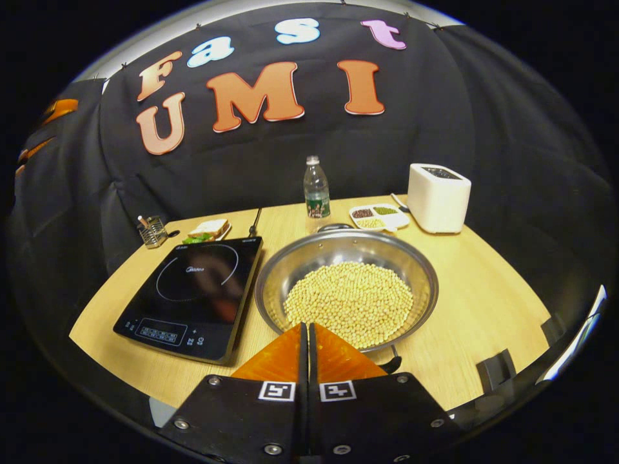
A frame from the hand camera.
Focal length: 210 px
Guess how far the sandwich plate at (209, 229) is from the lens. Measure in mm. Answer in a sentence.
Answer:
Measured from the camera, the sandwich plate at (209, 229) is 561mm away.
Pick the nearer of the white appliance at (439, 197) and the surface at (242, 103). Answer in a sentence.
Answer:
The nearer to the camera, of the white appliance at (439, 197) and the surface at (242, 103), is the white appliance at (439, 197).
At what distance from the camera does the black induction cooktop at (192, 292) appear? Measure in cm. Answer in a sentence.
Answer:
The black induction cooktop at (192, 292) is at a depth of 28.4cm.
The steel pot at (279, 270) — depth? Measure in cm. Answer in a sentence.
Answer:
The distance from the camera to the steel pot at (279, 270) is 32.1cm.
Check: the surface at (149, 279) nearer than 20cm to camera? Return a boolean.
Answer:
False
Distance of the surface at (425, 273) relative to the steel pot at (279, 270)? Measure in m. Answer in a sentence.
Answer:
The distance from the steel pot at (279, 270) to the surface at (425, 273) is 0.224m.
